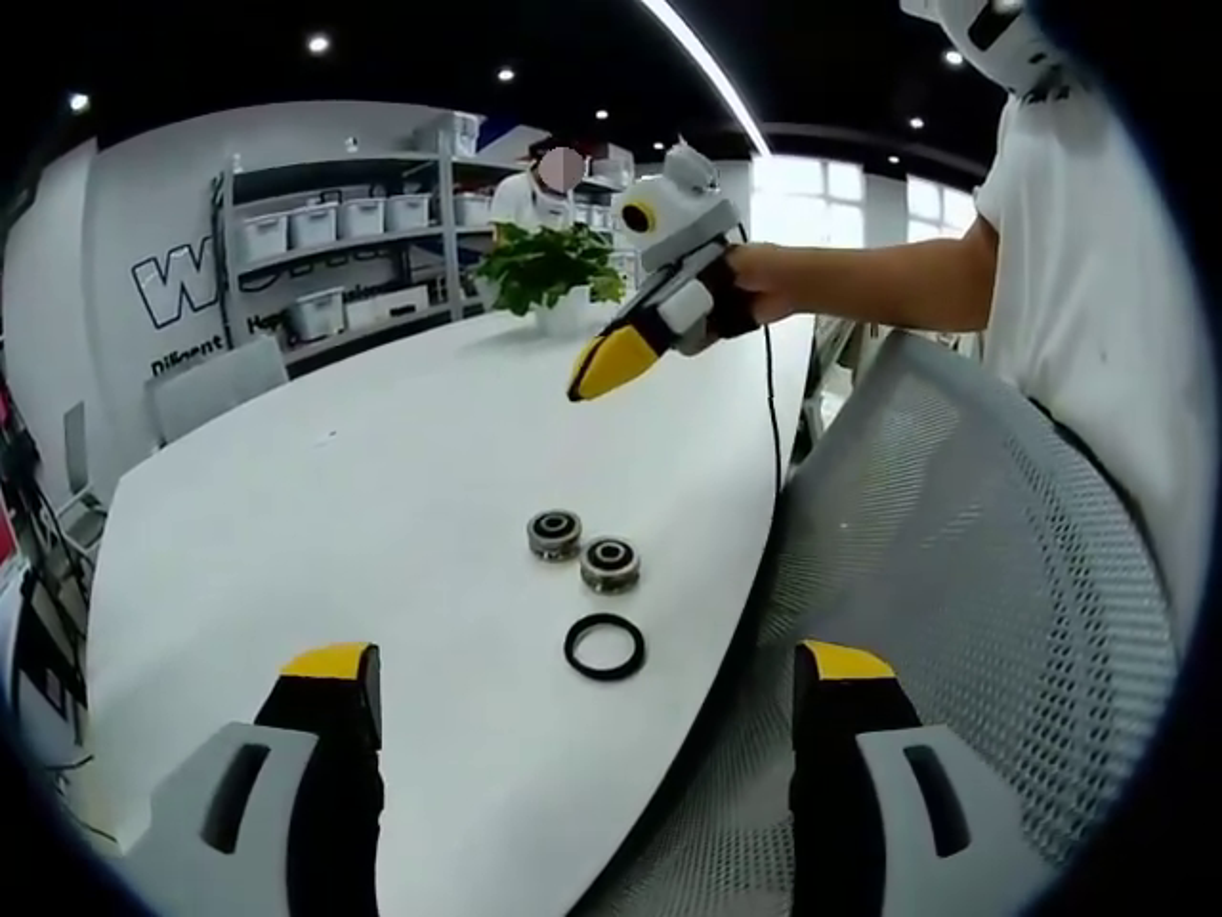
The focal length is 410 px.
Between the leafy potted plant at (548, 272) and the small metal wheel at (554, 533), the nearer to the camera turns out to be the small metal wheel.
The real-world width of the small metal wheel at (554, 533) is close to 3.8 cm.
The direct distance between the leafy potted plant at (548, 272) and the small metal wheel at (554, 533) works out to 78.2 cm.
